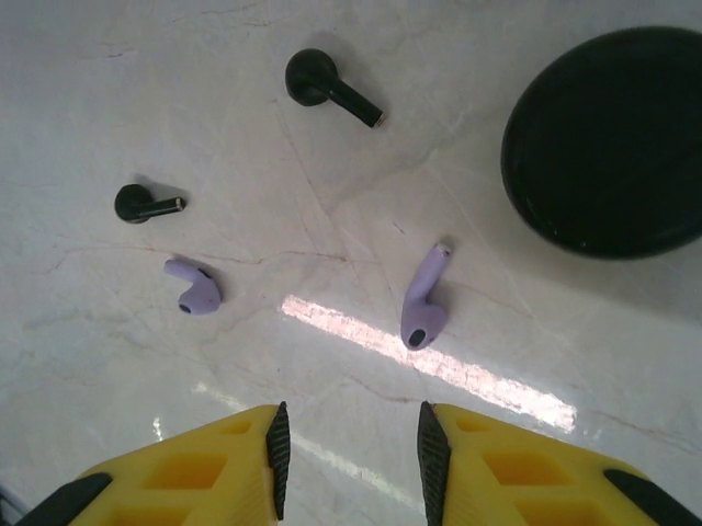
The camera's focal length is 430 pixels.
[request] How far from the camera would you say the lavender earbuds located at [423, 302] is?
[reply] 13.3 centimetres
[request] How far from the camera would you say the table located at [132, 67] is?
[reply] 17.0 centimetres
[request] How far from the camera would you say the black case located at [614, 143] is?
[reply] 8.9 centimetres
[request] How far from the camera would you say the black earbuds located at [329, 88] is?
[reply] 12.3 centimetres
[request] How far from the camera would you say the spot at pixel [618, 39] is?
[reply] 8.7 centimetres
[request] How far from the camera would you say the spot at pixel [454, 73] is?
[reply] 11.7 centimetres
